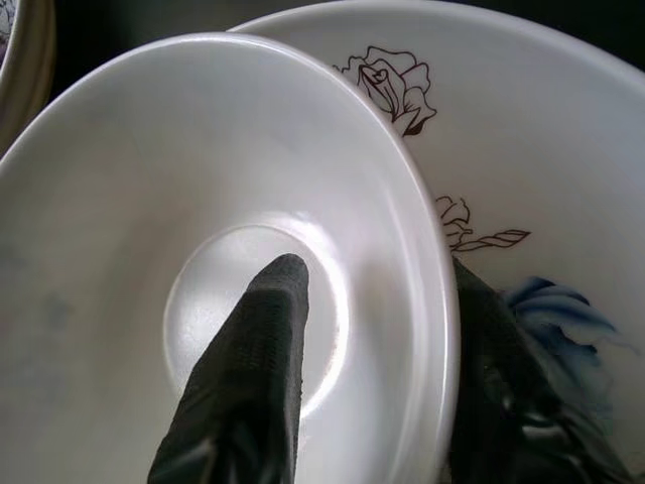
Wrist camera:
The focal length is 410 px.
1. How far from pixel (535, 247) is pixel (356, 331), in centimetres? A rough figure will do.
5cm
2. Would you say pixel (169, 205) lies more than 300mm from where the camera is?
no
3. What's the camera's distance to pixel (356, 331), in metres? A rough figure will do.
0.11m
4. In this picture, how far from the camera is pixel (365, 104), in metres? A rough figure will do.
0.07m
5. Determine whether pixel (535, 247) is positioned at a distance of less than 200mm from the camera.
yes
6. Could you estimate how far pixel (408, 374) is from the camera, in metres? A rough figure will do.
0.07m
